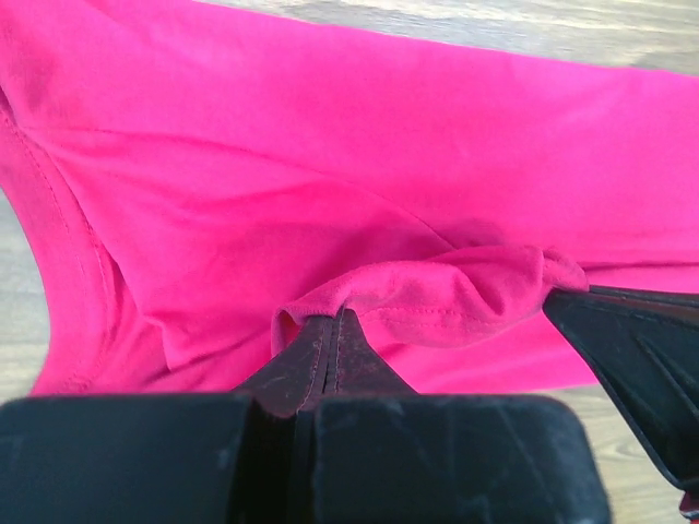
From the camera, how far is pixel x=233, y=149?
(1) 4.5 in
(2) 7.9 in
2
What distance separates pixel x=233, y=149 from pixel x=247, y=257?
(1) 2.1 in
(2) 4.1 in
1
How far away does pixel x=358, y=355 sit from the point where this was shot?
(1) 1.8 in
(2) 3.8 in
2
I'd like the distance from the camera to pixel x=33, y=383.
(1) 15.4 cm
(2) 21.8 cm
2
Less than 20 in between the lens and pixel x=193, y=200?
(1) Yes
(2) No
1
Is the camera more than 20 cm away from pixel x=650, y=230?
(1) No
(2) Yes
2
